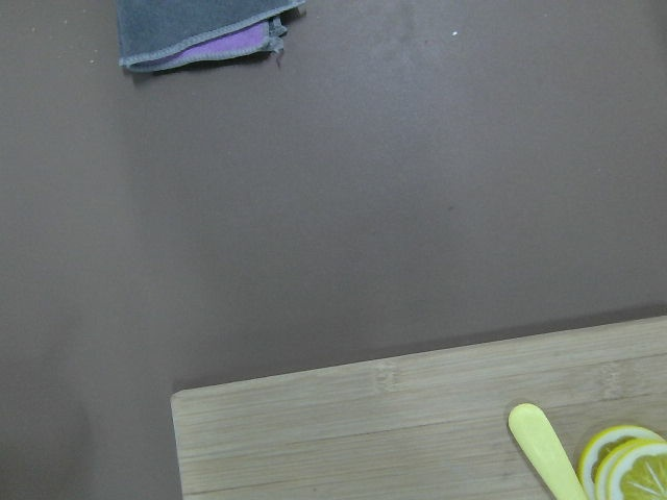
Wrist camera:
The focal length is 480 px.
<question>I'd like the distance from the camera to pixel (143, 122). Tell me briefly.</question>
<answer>The distance from the camera to pixel (143, 122) is 14.0 in.</answer>
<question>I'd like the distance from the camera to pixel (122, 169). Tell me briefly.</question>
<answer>The distance from the camera to pixel (122, 169) is 13.9 in.</answer>
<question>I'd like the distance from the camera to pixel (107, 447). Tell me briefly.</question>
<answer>The distance from the camera to pixel (107, 447) is 13.2 in.</answer>
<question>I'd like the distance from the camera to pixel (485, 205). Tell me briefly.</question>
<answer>The distance from the camera to pixel (485, 205) is 12.8 in.</answer>
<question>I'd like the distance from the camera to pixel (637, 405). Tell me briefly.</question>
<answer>The distance from the camera to pixel (637, 405) is 11.4 in.</answer>
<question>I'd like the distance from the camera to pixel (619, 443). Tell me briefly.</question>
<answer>The distance from the camera to pixel (619, 443) is 11.0 in.</answer>
